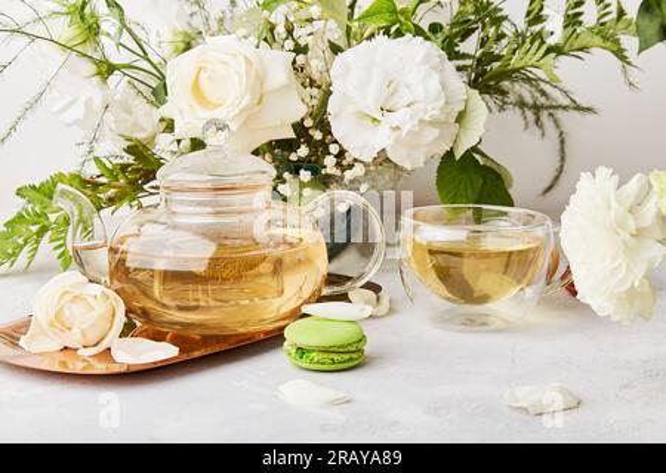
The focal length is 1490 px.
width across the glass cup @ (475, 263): 88 mm
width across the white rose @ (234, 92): 87 mm
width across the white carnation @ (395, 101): 81 mm
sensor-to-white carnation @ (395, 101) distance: 927 mm
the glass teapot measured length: 180 mm
